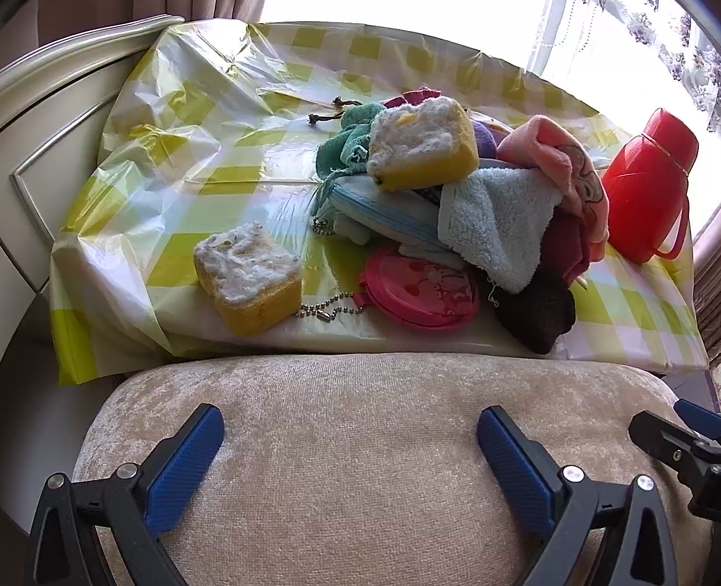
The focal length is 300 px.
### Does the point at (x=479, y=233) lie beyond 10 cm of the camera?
yes

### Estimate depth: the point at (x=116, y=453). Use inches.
about 3.4 in

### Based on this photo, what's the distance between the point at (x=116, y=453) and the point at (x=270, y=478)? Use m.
about 0.077 m

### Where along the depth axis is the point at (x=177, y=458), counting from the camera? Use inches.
about 2.8 in

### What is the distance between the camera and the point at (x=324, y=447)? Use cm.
about 9.8 cm

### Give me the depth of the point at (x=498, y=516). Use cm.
about 7.0 cm

